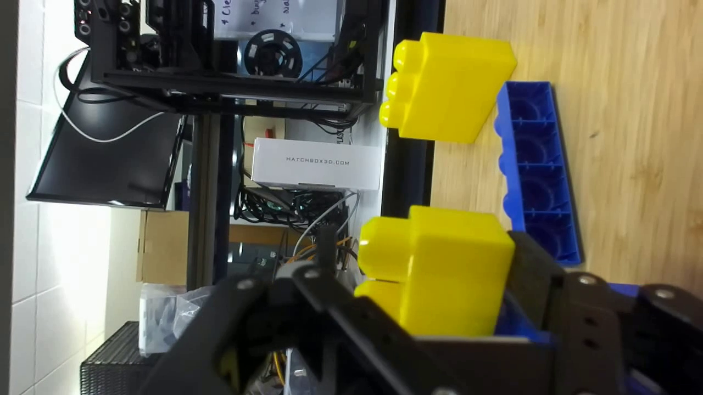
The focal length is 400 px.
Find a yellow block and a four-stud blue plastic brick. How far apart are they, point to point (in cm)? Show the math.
Yellow block: pixel (455, 69), depth ≈ 34.3 cm
Four-stud blue plastic brick: pixel (538, 202), depth ≈ 26.7 cm
Gap in the image plane ≈ 11.8 cm
Depth gap = 34.3 − 26.7 = 7.6 cm
Straight-line distance = √(gap in the image plane² + depth gap²) = √(11.8² + 7.6²) = 14.0 cm
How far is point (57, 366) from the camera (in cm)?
264.8
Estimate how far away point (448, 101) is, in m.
0.371
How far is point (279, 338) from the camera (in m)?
0.115
